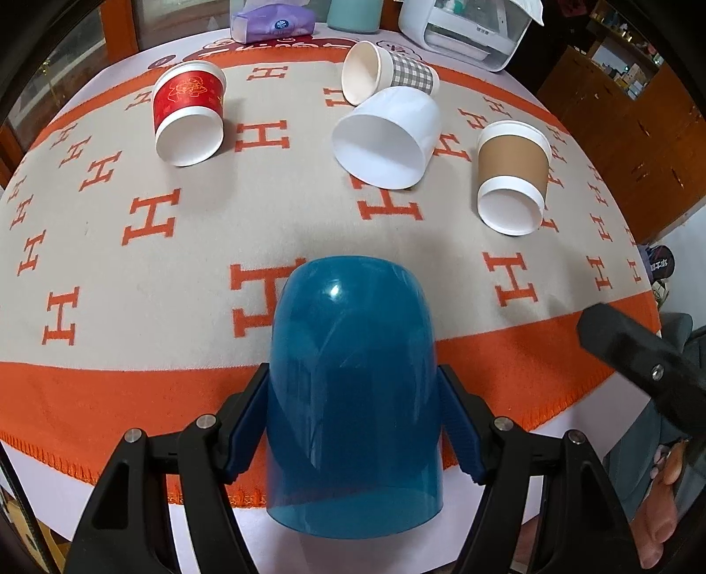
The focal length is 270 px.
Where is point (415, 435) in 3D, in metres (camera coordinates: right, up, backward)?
(0.021, -0.045, -0.081)

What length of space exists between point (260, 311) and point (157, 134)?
0.15 meters

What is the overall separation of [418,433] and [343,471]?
2.8 centimetres

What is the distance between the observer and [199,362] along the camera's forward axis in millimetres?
128

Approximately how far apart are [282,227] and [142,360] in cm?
12.0

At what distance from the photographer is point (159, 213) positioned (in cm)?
15.3

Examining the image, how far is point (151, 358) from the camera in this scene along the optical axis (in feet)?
0.40

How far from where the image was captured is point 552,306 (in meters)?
0.19

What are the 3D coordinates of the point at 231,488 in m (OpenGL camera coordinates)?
(-0.063, -0.100, -0.107)

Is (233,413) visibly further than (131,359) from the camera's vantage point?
No

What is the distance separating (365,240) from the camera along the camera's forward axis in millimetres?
172

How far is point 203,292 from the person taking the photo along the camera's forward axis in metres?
0.14

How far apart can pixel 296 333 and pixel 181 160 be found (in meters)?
0.18

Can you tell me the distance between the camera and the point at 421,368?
0.09 meters

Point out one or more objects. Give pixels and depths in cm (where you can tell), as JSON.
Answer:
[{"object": "tissue pack", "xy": [274, 19]}, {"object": "translucent blue plastic cup", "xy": [353, 389], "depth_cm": 8.1}]

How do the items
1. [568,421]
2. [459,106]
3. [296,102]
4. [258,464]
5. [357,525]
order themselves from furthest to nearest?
[459,106], [296,102], [568,421], [258,464], [357,525]

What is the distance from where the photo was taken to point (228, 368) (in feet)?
0.43

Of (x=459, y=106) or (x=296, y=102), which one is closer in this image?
(x=296, y=102)
